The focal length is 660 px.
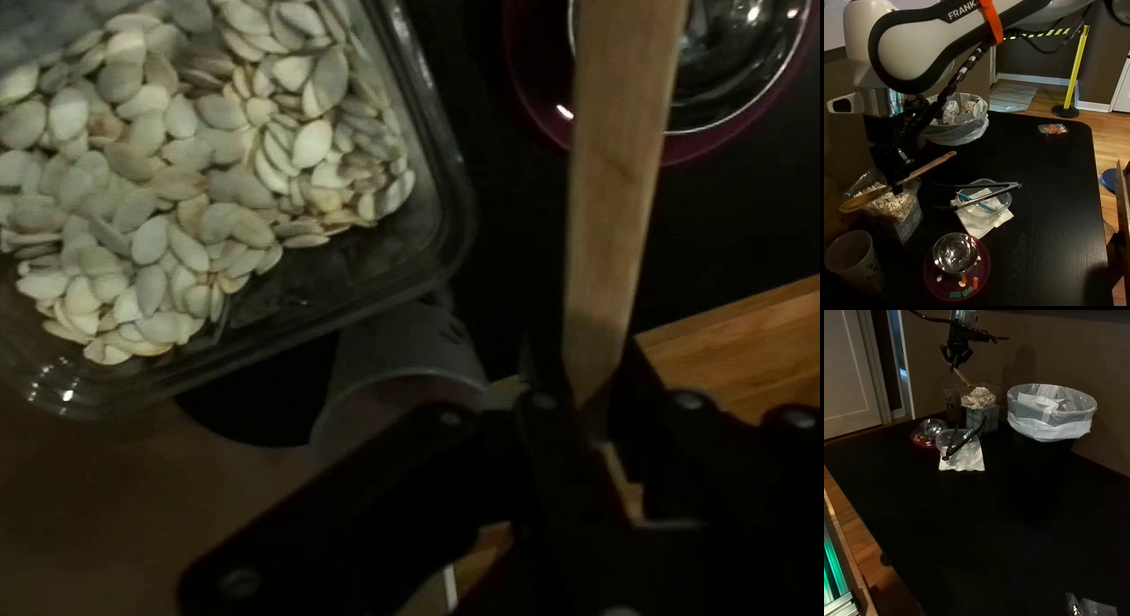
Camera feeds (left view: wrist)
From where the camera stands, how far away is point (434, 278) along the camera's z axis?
0.240 metres

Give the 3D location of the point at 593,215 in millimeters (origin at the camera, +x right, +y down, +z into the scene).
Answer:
(33, -17, 118)

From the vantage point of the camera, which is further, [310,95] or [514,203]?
[514,203]

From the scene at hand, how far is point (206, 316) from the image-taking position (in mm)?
266

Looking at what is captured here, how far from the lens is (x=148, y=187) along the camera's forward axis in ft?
0.826

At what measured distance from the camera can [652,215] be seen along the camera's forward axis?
17.56 inches

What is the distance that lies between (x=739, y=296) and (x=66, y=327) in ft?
1.449

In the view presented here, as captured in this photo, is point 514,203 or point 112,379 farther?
point 514,203

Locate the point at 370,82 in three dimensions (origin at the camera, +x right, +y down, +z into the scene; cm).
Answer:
(-1.4, -8.4, 25.0)

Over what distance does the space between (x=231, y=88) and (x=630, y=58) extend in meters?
0.189

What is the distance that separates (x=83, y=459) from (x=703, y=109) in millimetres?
412

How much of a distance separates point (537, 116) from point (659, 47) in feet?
0.988

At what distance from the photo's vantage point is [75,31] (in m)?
0.238

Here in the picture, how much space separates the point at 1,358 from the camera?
0.816ft

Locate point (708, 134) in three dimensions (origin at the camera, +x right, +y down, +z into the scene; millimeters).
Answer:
(185, -107, 398)

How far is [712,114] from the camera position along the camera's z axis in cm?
34.1

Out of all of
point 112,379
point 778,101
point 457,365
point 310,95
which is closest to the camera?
point 310,95

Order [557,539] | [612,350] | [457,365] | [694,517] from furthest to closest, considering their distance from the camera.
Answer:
[457,365]
[612,350]
[694,517]
[557,539]

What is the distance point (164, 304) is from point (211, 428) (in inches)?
11.72

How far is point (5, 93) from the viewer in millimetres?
240

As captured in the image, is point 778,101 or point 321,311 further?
point 778,101

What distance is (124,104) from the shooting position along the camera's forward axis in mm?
247

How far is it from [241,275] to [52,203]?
2.74 inches
